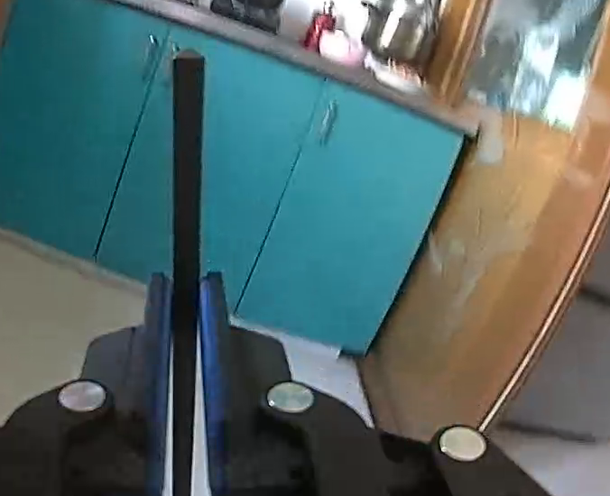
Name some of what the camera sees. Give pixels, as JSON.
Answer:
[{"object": "black chopstick", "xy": [185, 203]}]

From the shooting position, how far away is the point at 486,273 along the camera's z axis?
1.25 meters

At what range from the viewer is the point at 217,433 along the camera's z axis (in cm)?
8.2

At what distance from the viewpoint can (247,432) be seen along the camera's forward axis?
82mm

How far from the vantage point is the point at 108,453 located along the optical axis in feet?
0.24

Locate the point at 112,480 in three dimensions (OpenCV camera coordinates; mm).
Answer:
(-25, 33, 70)

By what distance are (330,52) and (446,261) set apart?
25.64 inches

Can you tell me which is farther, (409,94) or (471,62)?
(471,62)

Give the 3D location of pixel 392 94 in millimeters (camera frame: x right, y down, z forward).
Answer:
(239, -394, 1415)

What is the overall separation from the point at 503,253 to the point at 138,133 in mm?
952

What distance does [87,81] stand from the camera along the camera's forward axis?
129.8cm

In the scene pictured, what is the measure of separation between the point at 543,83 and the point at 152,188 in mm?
1047

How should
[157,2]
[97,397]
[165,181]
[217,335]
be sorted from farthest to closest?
[165,181], [157,2], [217,335], [97,397]

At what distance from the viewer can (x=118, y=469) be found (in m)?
0.07

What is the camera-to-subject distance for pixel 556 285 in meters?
0.98

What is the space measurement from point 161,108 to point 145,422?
4.500 ft

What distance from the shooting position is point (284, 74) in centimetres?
135.8

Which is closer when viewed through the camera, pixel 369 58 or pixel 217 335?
pixel 217 335
